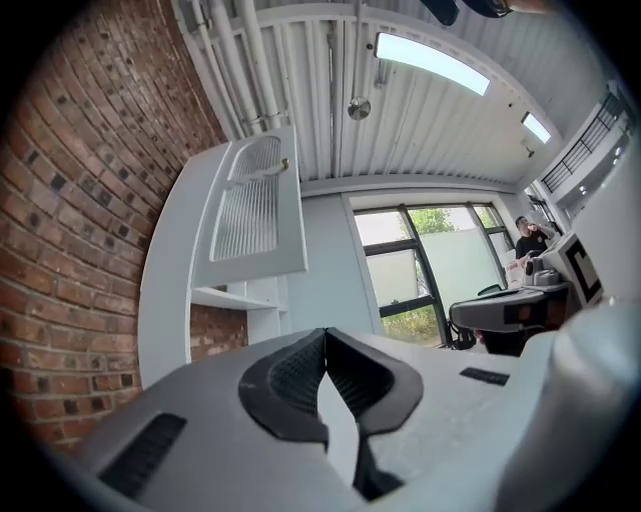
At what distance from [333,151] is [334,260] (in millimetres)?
1352

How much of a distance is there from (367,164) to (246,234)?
2.108 m

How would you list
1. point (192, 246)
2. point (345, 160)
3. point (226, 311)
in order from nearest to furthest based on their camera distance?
point (192, 246) < point (226, 311) < point (345, 160)

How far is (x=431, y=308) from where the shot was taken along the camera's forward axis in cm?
173.6

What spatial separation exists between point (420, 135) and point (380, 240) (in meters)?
1.555

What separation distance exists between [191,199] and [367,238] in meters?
2.083

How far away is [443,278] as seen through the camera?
186.5 cm

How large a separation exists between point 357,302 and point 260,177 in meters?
1.432

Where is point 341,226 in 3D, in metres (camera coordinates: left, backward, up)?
(-0.243, -1.867, 0.347)

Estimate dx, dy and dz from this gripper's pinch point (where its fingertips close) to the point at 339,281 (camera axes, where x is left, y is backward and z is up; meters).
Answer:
(-0.178, -1.488, -0.242)

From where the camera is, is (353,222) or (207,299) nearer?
(207,299)

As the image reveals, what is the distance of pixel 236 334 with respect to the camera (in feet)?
2.870

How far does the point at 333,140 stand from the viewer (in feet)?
4.999

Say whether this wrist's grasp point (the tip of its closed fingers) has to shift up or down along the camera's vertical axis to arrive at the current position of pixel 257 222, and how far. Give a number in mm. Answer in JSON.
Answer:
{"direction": "up", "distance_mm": 131}

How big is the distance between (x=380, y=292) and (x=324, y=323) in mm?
905

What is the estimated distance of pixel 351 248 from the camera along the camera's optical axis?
174.6 centimetres

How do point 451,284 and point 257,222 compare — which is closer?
point 257,222

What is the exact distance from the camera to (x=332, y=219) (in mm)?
1911

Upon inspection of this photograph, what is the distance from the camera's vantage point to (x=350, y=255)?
1.712m

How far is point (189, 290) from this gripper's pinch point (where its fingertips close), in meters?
0.380

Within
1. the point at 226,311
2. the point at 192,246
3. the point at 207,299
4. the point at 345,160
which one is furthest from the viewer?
the point at 345,160

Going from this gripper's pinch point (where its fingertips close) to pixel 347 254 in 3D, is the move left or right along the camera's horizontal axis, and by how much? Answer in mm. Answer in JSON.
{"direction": "right", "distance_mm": 284}

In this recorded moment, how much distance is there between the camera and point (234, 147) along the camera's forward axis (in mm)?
523

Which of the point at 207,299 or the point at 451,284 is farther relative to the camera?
the point at 451,284

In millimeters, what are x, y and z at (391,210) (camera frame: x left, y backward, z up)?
(-1144, -2312, 721)

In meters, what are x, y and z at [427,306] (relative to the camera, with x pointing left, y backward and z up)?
(-1.409, -1.723, -0.704)

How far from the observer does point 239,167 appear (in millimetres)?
465
